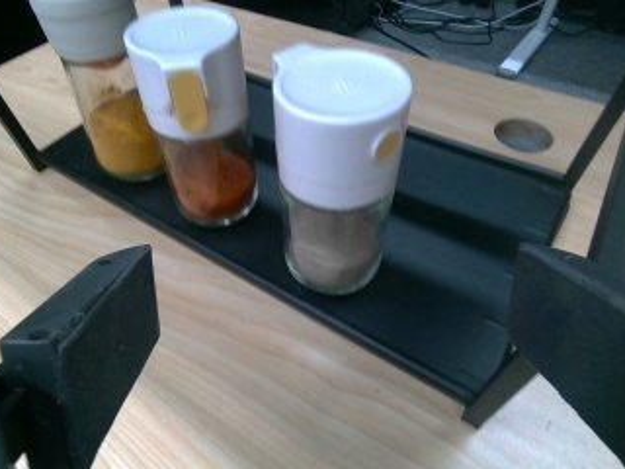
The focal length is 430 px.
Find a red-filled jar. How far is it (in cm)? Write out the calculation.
Position in the image: (202, 122)
Endpoints: (151, 124), (246, 110)
Size in the image = √((246 - 151)² + (124 - 110)²) = 96 px
Physical size ≈ 5.3 cm
Distance from the camera = focal length × physical size / size in the image = 430 × 5.3 / 96 = 23.7 cm
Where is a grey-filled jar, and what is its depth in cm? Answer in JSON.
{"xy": [342, 165], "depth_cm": 17.9}
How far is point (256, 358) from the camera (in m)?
0.254
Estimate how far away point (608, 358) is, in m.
0.070
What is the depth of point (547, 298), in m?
0.084
